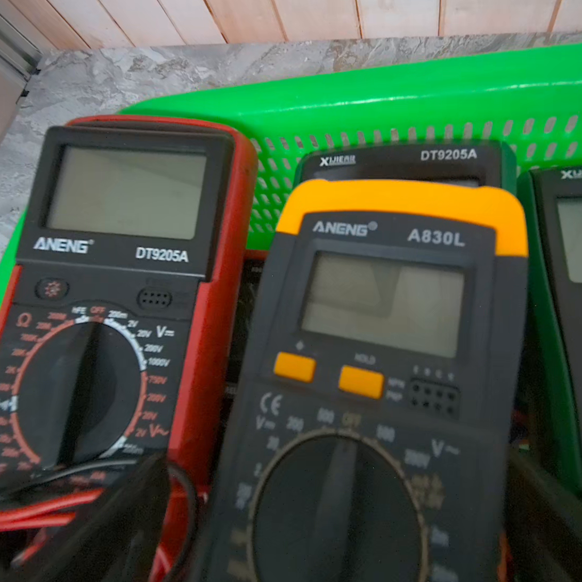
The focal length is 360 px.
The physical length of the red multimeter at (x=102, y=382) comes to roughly 12.7 centimetres.
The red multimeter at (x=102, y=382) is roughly 8.7 centimetres across.
